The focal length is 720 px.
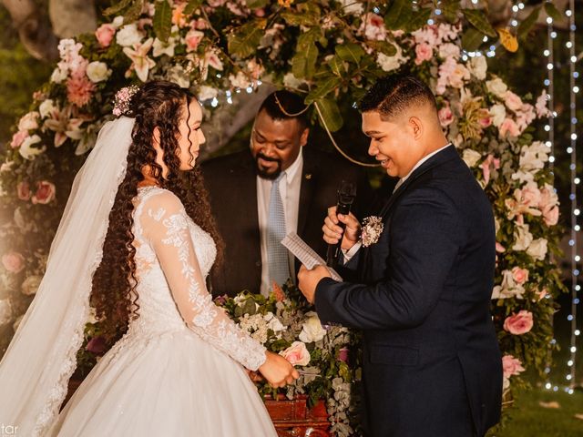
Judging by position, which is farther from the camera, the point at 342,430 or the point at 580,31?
the point at 580,31

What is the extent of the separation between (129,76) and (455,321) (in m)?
2.41

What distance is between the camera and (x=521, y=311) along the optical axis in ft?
13.0

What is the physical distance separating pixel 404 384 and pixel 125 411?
3.37 ft

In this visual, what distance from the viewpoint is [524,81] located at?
335 inches

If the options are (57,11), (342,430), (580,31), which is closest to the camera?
(342,430)

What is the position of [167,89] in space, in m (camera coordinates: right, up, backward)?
(-0.50, 0.52, -2.87)

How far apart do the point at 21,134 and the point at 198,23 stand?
4.15ft

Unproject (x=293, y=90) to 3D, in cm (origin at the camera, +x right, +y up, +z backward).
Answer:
(1, 74, -411)

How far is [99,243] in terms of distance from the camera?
2.72 metres

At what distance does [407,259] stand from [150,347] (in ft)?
3.39

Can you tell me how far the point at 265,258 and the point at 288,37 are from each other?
1.29 meters

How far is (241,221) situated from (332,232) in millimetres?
1049

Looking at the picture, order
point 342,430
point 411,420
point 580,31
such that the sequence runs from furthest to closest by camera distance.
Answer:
1. point 580,31
2. point 342,430
3. point 411,420

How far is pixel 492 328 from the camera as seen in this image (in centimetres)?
285

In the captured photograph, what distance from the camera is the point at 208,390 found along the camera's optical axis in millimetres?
2682

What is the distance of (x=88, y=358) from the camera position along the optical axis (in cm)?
381

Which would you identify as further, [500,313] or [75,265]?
[500,313]

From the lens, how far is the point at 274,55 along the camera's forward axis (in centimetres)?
416

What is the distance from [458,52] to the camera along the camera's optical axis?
4.11 metres

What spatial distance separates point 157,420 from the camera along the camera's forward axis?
2.55 meters

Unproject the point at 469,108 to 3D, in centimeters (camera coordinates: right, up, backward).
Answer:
(101, 62, -405)

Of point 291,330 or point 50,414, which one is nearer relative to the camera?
point 50,414
